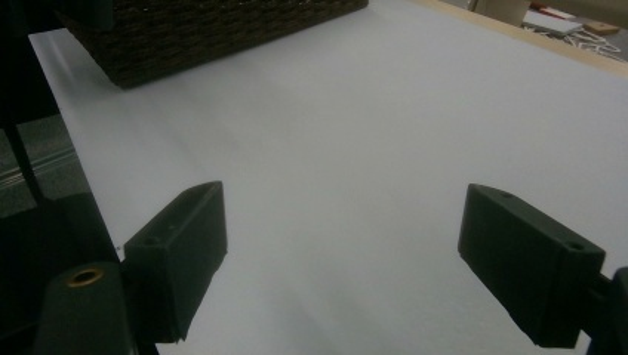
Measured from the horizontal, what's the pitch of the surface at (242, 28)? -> 87 degrees
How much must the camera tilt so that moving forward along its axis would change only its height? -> 42 degrees
